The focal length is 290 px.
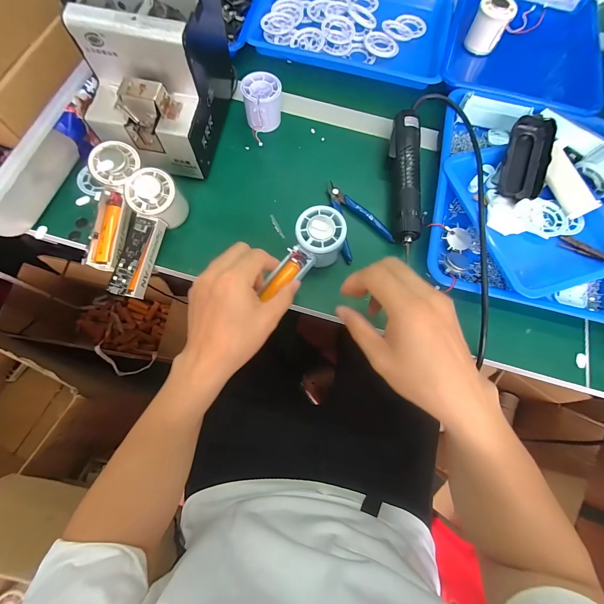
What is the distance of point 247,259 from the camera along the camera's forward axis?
0.295 meters

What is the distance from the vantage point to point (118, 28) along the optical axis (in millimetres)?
295

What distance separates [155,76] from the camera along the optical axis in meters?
0.336

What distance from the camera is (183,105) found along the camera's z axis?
0.350 m

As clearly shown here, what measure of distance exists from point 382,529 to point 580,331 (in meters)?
0.358

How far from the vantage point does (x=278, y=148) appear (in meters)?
0.438

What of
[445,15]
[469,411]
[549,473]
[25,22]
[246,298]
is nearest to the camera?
[469,411]

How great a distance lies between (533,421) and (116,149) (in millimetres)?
1302

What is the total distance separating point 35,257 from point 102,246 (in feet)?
2.461

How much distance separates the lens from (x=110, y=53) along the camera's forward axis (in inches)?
12.45

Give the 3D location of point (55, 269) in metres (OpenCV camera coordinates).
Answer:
(-0.764, -0.102, 0.910)

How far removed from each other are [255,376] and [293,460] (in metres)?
0.210

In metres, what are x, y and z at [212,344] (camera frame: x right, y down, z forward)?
(-0.084, 0.040, 0.275)

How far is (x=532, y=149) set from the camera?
0.411 meters

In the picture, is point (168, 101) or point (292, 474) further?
point (292, 474)

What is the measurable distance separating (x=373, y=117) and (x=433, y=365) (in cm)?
39.1

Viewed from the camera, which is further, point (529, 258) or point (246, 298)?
point (529, 258)

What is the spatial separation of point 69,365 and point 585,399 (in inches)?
59.11

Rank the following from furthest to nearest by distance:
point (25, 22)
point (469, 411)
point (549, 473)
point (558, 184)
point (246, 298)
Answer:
point (549, 473) → point (558, 184) → point (25, 22) → point (246, 298) → point (469, 411)

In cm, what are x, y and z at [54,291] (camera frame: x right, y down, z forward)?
(-79.1, -3.3, 94.0)

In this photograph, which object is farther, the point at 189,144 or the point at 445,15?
the point at 445,15

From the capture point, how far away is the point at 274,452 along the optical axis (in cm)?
67.5

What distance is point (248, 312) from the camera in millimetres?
282
